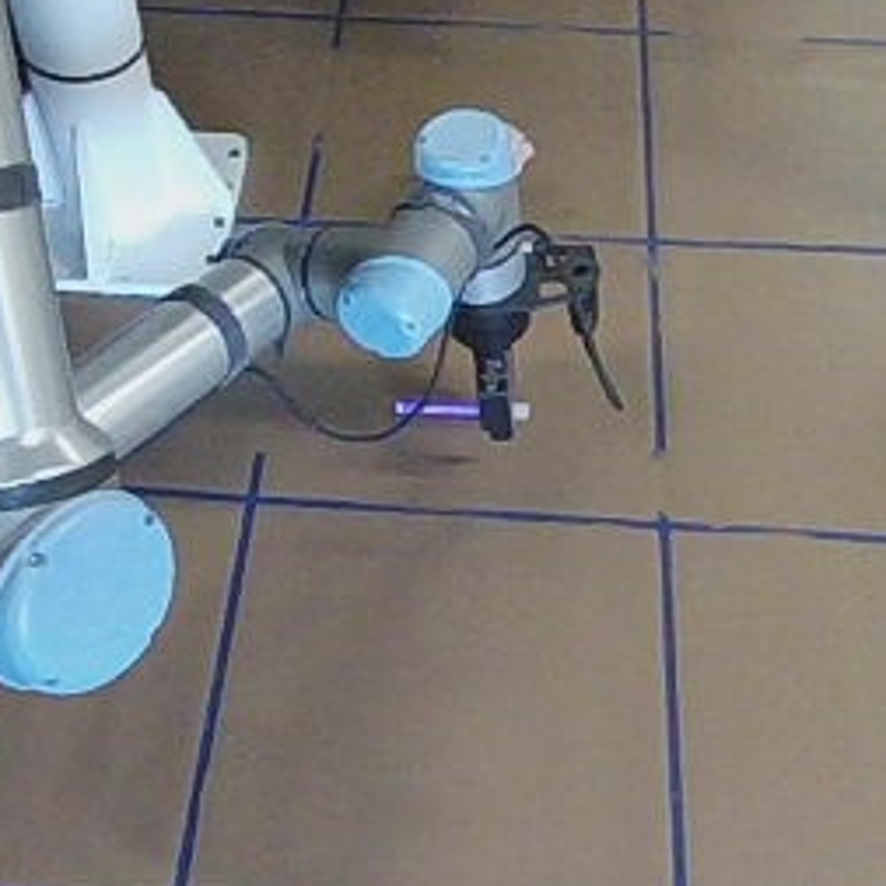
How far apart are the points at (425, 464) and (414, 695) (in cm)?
25.8
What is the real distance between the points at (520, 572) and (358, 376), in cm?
29.2
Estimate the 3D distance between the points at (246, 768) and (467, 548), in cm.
29.7
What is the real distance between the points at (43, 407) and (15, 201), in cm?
10.6
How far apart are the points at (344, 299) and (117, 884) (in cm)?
49.4
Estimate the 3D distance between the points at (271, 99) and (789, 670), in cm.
96.4
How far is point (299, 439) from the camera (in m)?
1.298
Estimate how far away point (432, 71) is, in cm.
164.8
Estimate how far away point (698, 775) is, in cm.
108.7
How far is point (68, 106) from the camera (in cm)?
130.9
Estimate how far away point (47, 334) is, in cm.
68.1
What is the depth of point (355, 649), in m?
1.156
